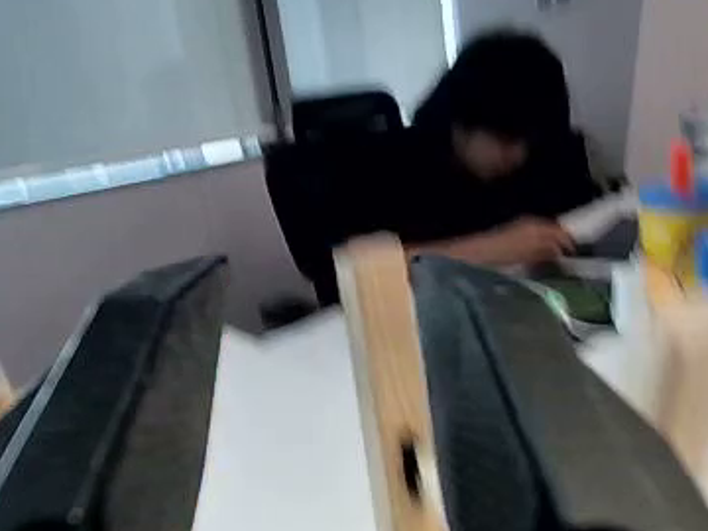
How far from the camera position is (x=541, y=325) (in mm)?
71

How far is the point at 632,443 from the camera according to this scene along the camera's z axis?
6.2 centimetres

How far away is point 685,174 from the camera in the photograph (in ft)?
1.67

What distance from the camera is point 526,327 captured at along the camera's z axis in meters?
0.07

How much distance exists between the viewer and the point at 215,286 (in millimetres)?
87

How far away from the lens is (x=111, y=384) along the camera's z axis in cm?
6.1

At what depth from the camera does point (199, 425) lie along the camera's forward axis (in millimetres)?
78
